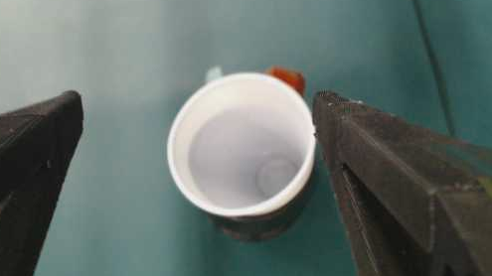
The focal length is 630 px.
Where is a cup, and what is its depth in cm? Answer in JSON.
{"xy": [243, 148], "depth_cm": 38.9}
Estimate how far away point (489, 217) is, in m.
0.063
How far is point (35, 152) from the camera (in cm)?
9.7
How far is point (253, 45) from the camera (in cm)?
45.3
